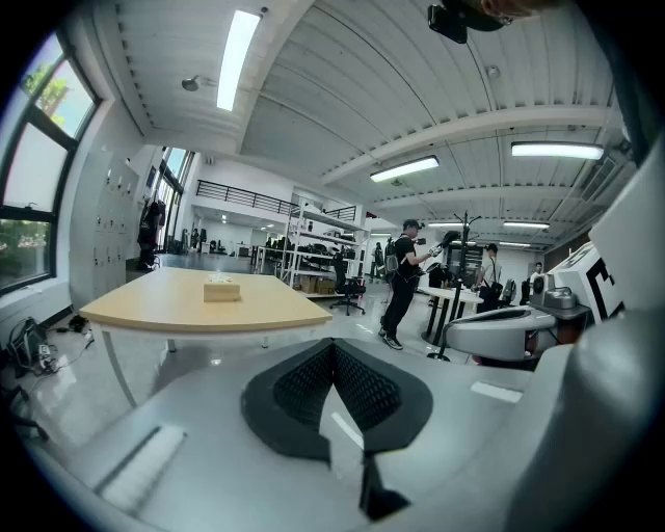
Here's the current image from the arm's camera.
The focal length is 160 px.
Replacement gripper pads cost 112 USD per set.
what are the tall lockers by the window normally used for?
They're for storing personal belongings or gear.
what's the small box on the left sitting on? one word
Table
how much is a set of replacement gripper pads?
A set costs 112 USD.
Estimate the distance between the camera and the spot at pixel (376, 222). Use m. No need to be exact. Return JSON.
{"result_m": 5.1}
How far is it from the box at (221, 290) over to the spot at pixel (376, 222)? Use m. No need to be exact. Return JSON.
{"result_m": 5.2}
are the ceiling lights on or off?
switched on
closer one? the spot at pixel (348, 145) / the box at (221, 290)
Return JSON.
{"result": "box at (221, 290)"}
